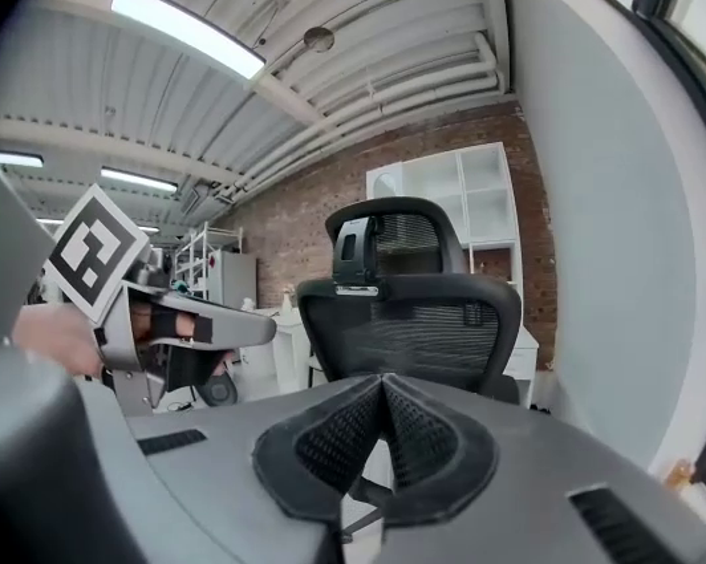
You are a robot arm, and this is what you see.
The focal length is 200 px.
the surface at (347,268) distance from the surface at (293,356) - 1.50 metres
lens-to-surface at (370,274) distance - 0.32 metres
farther target (the surface at (455,118), the surface at (347,268)) - the surface at (455,118)
the surface at (373,165) depth from viewpoint - 1.81 metres
measured depth of the surface at (392,193) - 1.36 metres
depth reading for the surface at (293,356) - 1.61 metres
the surface at (209,279) z distance from camera - 2.80 metres
